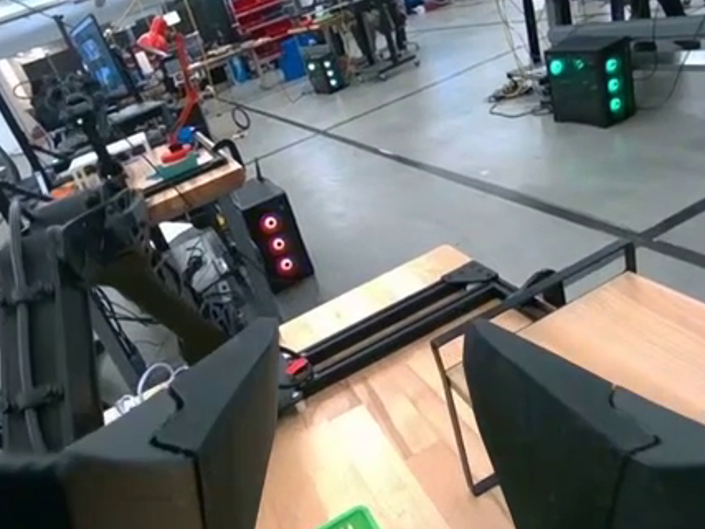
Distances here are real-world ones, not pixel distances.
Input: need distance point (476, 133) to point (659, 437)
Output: Approx. 3988mm.
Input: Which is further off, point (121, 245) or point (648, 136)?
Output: Point (648, 136).
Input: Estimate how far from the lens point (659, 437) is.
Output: Approx. 63mm.
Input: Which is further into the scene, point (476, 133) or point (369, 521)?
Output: Point (476, 133).
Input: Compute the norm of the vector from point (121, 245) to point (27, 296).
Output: Approx. 75mm.
